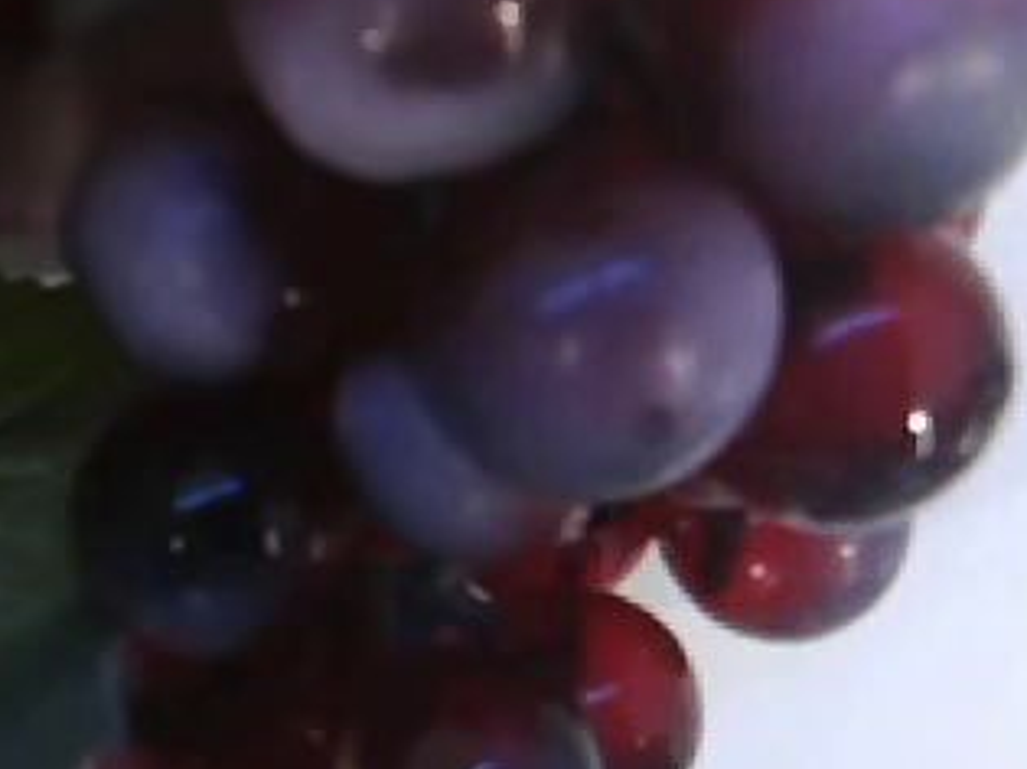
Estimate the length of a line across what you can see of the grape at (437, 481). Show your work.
Real span: about 1.5 cm
Opposite edges: (334, 400), (521, 548)
Span in the image = sqrt((521 - 334)^2 + (548 - 400)^2) = 238 px
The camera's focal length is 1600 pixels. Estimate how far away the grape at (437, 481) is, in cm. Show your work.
Distance = focal length * real span / span in the image = 1600 * 1.5 / 238 = 10.1 cm
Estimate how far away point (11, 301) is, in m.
0.124
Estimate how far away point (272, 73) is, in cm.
7.7
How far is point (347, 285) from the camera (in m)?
0.099
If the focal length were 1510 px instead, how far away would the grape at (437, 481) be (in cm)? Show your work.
Distance = focal length * real span / span in the image = 1510 * 1.5 / 238 = 9.5 cm
